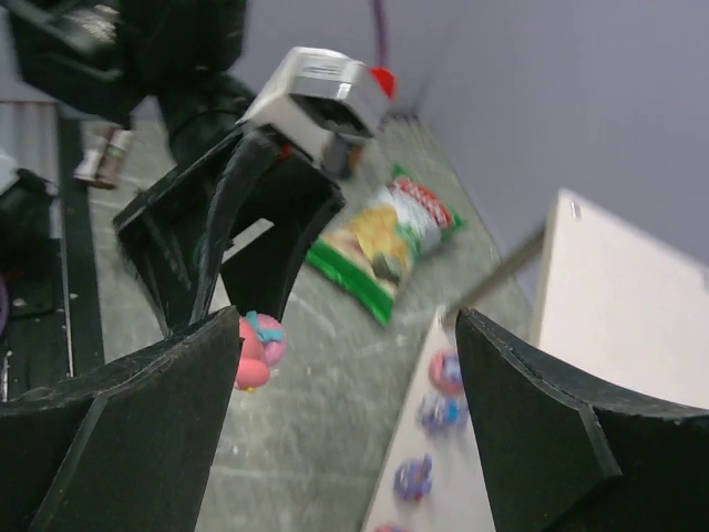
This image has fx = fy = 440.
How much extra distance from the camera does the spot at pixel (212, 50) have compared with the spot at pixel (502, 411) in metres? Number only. 0.16
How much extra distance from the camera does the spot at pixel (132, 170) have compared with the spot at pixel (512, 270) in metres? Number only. 0.19
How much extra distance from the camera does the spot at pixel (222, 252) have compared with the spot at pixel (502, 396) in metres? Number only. 0.13
